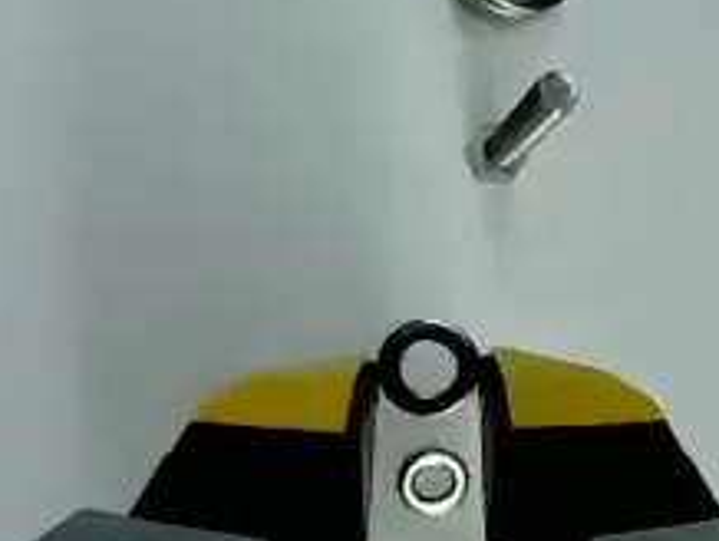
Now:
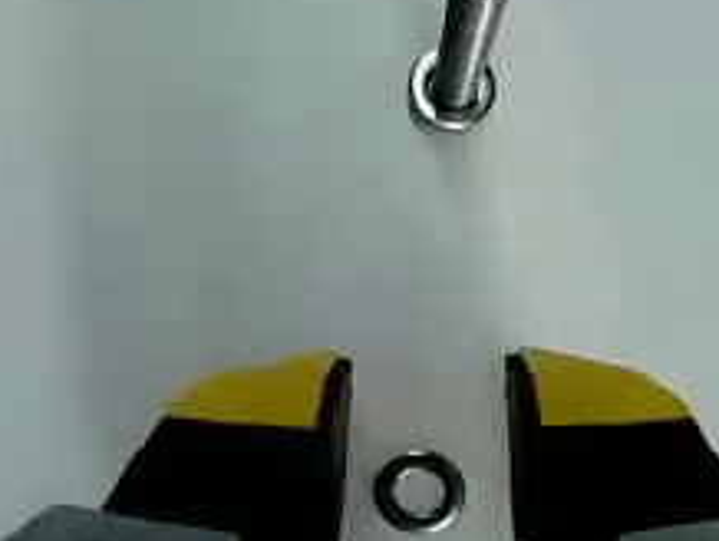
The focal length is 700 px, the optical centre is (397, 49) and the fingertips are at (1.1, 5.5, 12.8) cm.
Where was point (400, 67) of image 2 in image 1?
[460, 132]
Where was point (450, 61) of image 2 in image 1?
[508, 139]
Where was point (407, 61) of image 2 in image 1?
[468, 129]
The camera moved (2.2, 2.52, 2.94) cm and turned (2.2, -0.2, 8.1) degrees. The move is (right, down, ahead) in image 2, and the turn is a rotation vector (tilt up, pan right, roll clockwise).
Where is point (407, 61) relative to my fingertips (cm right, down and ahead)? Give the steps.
Same point in image 1: (468, 129)
Lens distortion: small
With the camera's turn undone = (468, 129) rotated by (-2.2, 0.2, -8.1) degrees = (483, 145)
Parallax in y = 145 - 61 = 84 px
Pixels from centre = 145 - 49 = 96 px
Depth = (focal length × move down - pixels from centre × move ahead) / parallax = (700 × 2.52 - 96 × 2.94) / 84 = (1764 - 282.24) / 84 = 1481.76 / 84 = 17.6 cm
Right of the camera = (x - centre x) × depth / focal length = (407 - 397) × 17.6 / 700 = 0.3 cm
Down from the camera = (y - centre y) × depth / focal length = (61 - 49) × 17.6 / 700 = 0.3 cm
From the fingertips = (right, down, depth) - fingertips = (0.3, 0.3, 17.6) - (1.1, 5.5, 12.8) = (-0.8, -5.2, 4.8) cm
Would closing now pinch that exact spot? no
